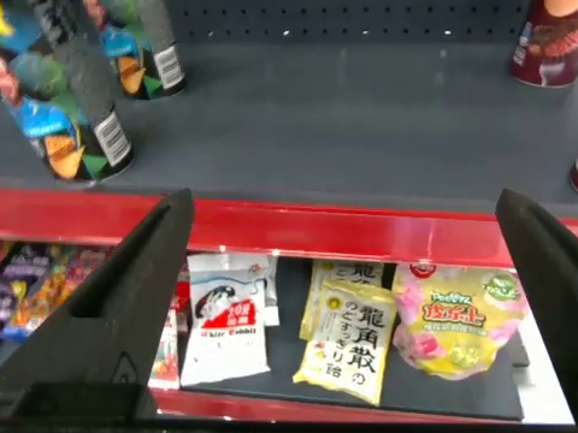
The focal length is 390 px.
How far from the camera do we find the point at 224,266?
0.718 m

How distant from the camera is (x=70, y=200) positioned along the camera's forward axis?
12.38 inches

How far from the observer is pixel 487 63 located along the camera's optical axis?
0.428 meters

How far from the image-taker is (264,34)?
1.643 ft

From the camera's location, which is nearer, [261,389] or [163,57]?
[163,57]

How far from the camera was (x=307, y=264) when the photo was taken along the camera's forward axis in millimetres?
747

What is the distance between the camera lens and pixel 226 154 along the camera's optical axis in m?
0.332

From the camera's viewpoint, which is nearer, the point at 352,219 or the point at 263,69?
the point at 352,219

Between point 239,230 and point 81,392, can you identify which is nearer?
point 81,392

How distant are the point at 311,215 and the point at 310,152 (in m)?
0.069

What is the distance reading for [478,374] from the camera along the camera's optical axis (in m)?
0.598

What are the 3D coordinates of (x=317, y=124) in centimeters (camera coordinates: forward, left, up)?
(35.7, -2.6, 8.4)

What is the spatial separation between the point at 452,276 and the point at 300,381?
0.284 metres

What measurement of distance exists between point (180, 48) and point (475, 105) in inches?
14.54

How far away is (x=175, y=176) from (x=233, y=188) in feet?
0.165

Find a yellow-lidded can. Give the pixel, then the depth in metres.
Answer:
[49, 98], 0.259 metres

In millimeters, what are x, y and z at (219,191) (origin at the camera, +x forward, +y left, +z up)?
(297, 51, 18)

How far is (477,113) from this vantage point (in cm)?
35.3
